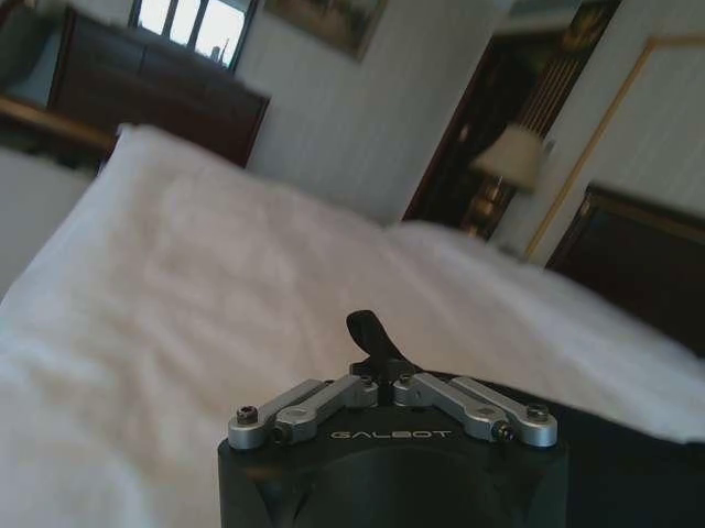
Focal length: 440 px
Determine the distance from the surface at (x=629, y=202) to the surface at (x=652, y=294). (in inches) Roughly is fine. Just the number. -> 18
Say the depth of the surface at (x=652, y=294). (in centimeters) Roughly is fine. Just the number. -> 195
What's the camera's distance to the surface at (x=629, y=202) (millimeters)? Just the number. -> 2099
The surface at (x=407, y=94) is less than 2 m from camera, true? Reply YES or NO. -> NO
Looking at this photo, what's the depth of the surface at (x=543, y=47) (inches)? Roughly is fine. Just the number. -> 124
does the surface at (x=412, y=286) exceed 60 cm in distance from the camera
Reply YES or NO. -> YES
